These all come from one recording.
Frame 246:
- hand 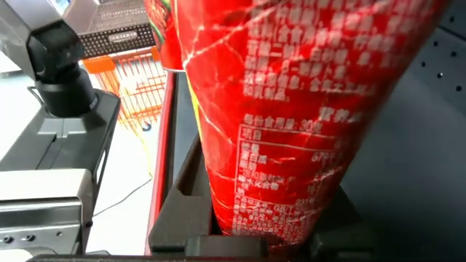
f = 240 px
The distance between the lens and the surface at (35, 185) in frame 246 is 35.7cm.
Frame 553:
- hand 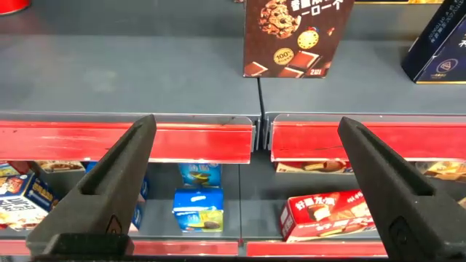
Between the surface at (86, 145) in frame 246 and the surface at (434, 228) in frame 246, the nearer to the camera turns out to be the surface at (434, 228) in frame 246.
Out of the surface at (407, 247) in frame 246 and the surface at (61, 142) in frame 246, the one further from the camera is the surface at (61, 142) in frame 246.
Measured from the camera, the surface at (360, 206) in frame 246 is 19.4cm away.
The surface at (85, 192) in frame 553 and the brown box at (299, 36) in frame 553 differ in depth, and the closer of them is the surface at (85, 192) in frame 553.
